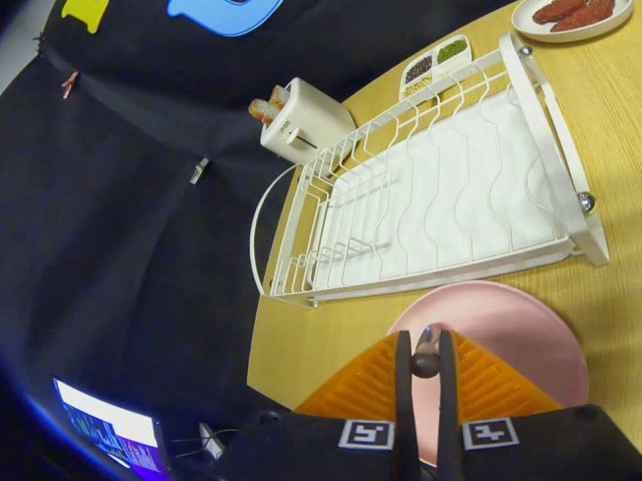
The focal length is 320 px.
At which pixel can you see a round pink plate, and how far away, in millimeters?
(524, 334), 196 millimeters

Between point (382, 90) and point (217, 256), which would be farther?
point (217, 256)

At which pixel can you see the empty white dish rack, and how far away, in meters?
(440,187), 0.330 meters

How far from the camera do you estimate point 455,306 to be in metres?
0.257

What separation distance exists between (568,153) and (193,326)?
93.0 centimetres

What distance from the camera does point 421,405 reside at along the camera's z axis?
245 mm

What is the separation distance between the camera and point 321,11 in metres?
0.542

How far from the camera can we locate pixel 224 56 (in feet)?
2.280

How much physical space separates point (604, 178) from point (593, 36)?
232 mm

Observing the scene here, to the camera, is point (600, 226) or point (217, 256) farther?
point (217, 256)

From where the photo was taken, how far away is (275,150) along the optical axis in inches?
21.64

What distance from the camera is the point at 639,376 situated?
117 millimetres

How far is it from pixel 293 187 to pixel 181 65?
0.538m

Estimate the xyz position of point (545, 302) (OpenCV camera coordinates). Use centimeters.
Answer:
(16.8, 6.1, 20.1)

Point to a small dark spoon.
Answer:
[425, 360]

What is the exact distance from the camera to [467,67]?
268mm

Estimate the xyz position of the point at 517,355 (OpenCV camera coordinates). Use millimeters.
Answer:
(138, 106, 197)

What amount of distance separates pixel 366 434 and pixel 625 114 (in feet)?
1.069

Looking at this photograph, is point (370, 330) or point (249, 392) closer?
point (370, 330)

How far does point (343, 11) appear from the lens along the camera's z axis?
1.751ft
